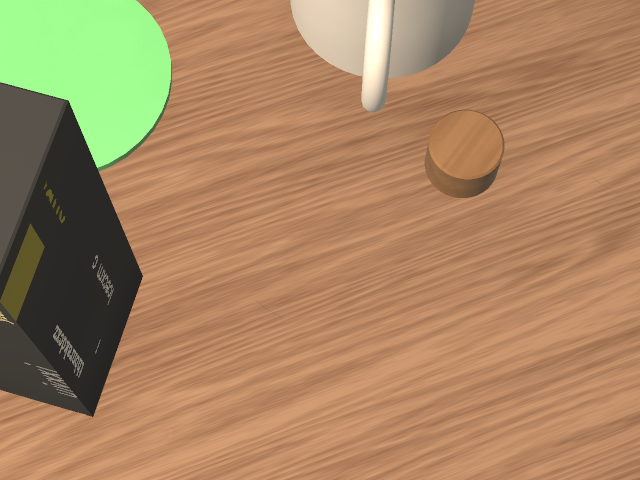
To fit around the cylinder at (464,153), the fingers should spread 3.1 centimeters.
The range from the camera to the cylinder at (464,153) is 53.3 centimeters.
